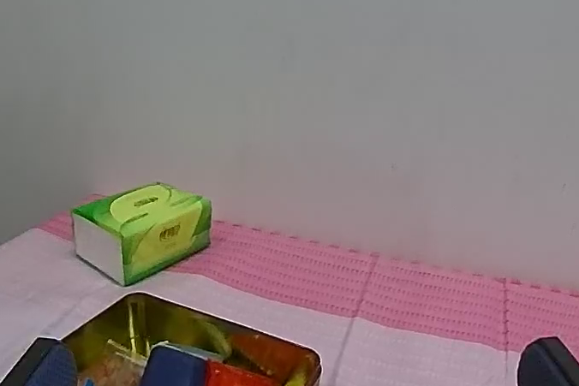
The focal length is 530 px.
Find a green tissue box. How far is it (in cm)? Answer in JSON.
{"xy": [131, 235], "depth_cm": 50.9}
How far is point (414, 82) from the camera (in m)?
0.566
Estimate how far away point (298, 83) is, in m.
0.606
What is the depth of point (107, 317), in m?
0.398
